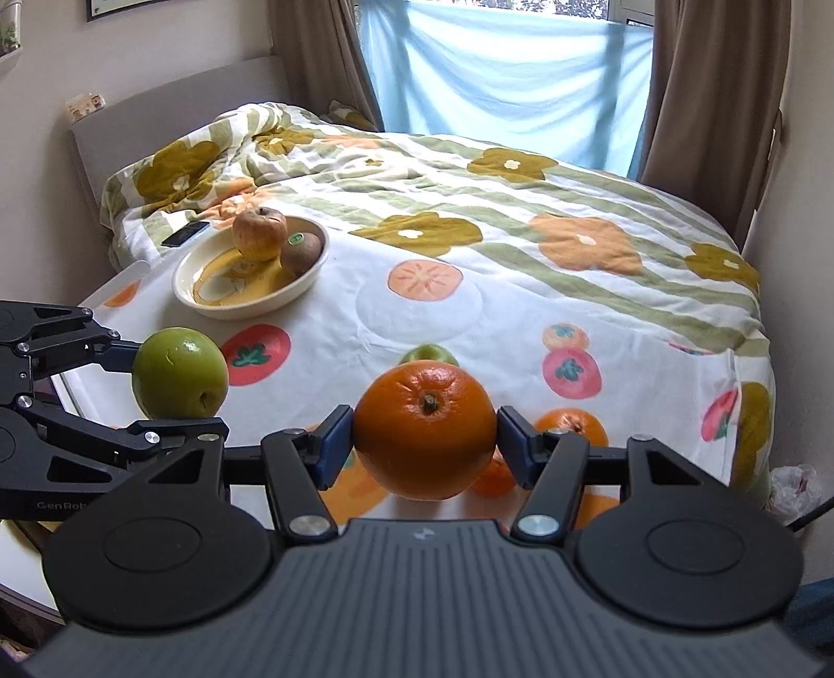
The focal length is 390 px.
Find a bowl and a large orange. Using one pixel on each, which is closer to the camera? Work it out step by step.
Bowl: pixel (212, 245), depth ~ 46.7 cm
Large orange: pixel (424, 422), depth ~ 12.0 cm
Comparison: 12.0 < 46.7
Closer to the camera: large orange
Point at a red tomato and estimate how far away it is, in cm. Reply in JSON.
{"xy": [256, 351], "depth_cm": 35.8}
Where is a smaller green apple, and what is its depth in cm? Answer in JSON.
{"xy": [181, 373], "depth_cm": 15.8}
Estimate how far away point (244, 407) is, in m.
0.308
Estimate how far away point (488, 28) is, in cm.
125.8
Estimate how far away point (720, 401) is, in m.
0.281
